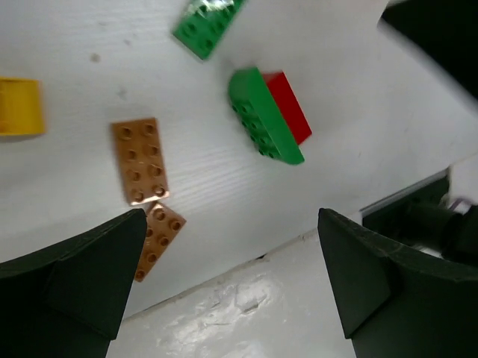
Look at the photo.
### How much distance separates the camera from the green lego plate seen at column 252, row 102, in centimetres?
23cm

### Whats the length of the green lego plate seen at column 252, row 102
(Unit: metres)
0.08m

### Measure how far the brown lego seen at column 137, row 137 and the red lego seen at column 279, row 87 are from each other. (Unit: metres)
0.12m

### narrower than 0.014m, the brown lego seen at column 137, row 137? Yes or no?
No

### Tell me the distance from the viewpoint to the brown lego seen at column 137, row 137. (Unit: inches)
8in

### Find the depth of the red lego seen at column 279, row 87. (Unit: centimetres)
23cm

